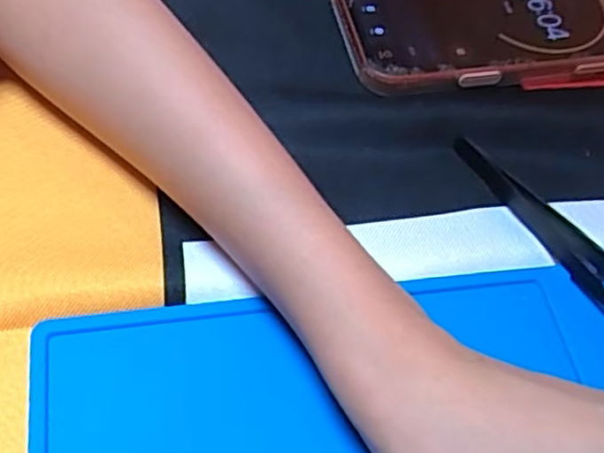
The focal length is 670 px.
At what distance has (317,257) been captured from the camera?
0.650ft

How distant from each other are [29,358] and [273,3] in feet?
0.694

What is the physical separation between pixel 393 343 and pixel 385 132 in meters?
0.125

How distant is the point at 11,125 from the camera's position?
0.280 metres

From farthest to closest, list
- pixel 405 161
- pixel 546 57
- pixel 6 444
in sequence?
pixel 546 57 > pixel 405 161 > pixel 6 444

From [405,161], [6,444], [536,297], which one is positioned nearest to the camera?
[6,444]

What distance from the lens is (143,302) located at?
0.235m

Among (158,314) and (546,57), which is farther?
(546,57)

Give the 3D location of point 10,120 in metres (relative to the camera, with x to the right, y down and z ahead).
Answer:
(-0.125, -0.045, 0.282)

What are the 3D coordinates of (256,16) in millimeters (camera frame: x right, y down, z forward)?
(-23, -103, 335)

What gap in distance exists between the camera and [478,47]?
0.317 meters

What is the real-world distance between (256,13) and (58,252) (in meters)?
0.163

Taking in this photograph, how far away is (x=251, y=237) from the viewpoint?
208 mm

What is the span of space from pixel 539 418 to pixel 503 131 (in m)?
0.153

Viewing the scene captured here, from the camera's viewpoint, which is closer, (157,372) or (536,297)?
(157,372)

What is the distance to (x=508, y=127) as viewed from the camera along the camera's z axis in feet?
0.976

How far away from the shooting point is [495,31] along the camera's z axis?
1.065 feet

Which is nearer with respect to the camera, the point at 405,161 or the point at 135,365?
the point at 135,365

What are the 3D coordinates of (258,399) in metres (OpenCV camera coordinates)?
(-0.015, 0.059, 0.225)

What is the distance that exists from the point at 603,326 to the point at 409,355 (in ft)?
0.335

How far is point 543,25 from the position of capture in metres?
0.330

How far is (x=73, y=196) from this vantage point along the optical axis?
260 mm

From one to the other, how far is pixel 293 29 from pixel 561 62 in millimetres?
126
